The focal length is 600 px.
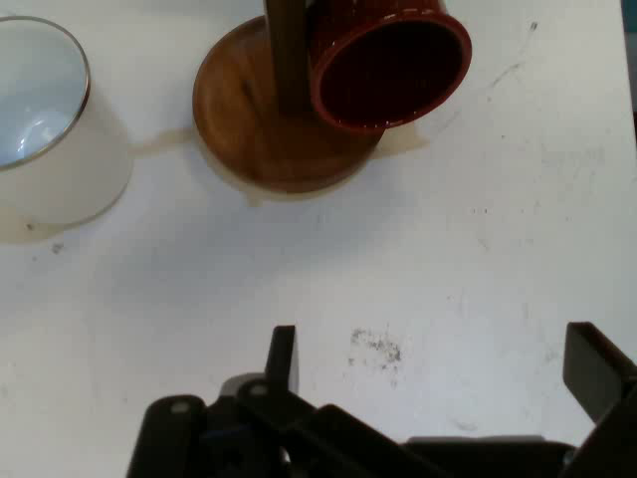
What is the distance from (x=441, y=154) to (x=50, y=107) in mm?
270

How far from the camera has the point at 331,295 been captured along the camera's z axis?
16.31 inches

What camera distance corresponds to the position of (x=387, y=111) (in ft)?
1.35

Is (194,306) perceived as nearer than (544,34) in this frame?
Yes

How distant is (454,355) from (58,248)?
28.6cm

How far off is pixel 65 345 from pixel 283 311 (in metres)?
0.15

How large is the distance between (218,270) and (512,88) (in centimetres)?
26.1

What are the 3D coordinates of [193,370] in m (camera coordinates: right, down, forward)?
(-0.083, 0.088, 0.399)

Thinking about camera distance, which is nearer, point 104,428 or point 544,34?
point 104,428

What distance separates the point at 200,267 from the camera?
1.393ft

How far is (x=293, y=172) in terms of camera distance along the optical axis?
1.426 ft

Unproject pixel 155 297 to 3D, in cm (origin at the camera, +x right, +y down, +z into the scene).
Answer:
(-11.3, 4.1, 41.8)

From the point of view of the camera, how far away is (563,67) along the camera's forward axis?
468 millimetres

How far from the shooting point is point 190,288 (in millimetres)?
419

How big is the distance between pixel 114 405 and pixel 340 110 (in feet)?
0.80

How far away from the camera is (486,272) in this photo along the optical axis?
1.367 ft

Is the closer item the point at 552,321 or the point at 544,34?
the point at 552,321

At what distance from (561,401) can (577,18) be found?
29.9 cm

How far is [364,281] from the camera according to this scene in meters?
0.42

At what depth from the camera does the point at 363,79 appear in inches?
16.61

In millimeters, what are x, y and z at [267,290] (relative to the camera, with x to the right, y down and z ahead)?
(-36, 36, 417)
